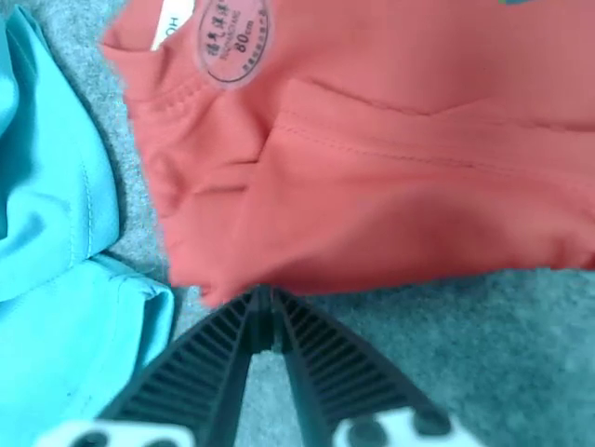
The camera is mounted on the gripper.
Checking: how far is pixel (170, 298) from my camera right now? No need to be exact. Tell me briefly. Close to 146 mm.
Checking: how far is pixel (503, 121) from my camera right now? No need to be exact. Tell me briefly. Close to 134 mm.
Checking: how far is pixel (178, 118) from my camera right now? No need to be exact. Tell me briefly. Close to 149 mm.
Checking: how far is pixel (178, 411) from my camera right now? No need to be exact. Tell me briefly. Close to 80 mm.
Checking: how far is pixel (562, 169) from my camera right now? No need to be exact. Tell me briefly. Close to 126 mm.
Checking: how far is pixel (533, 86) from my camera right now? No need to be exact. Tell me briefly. Close to 134 mm.
